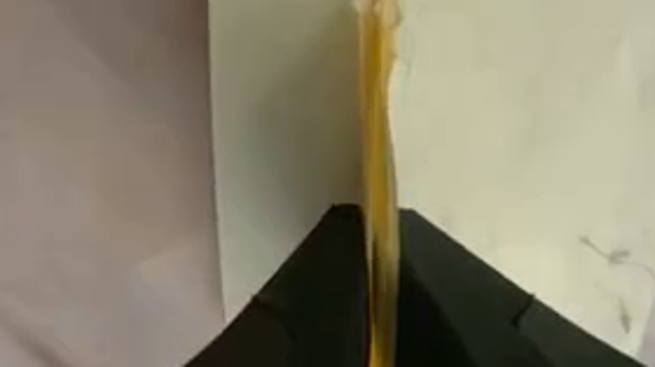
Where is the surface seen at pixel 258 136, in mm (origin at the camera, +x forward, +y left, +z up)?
(114, 10, 7)

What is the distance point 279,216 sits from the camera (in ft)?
0.41

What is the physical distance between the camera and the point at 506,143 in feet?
0.40

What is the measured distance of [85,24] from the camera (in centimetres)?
9.8

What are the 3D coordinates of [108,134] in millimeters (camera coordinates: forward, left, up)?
(110, 32, 7)

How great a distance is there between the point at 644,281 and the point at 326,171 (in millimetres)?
70

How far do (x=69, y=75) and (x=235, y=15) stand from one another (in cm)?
2.4

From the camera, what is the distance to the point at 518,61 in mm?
111

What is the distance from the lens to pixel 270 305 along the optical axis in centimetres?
7.5

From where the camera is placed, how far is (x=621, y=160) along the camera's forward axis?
0.415 ft

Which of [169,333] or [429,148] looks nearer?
[429,148]

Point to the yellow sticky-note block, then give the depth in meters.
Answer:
(550, 143), 0.122 meters

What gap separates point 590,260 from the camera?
14.2 cm

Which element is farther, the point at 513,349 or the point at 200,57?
the point at 200,57

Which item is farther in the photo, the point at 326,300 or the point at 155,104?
the point at 155,104

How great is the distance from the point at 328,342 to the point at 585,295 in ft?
0.31

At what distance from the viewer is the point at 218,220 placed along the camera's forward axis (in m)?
0.12

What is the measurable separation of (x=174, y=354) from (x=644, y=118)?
9.2 centimetres
